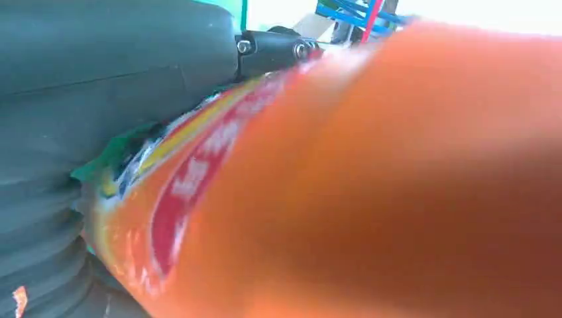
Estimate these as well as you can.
Operator: Tell me the distance between the camera and the point at x=315, y=32.
(1) 22.5 inches
(2) 41.1 inches
(3) 75.0 inches
Robot: 2
